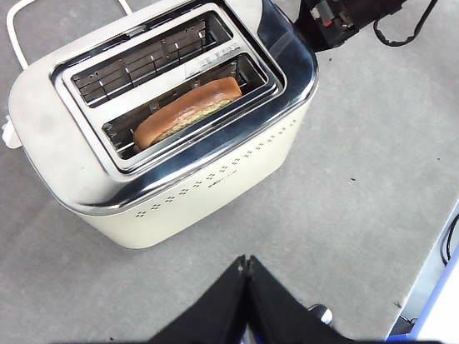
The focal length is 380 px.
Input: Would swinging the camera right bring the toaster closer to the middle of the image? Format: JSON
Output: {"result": "no"}
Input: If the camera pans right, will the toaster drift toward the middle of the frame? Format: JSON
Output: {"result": "no"}
